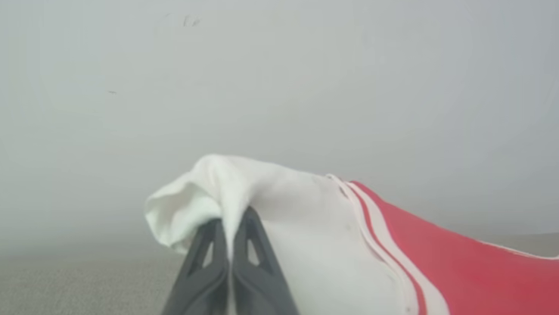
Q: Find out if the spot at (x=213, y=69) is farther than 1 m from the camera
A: no
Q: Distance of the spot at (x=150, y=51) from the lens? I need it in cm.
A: 47 cm
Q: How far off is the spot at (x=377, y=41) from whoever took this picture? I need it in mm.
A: 526 mm
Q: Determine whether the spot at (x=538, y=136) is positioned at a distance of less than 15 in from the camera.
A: no
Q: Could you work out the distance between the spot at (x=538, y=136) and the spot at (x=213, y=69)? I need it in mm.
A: 565 mm
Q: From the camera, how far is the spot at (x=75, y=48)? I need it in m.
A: 0.44 m
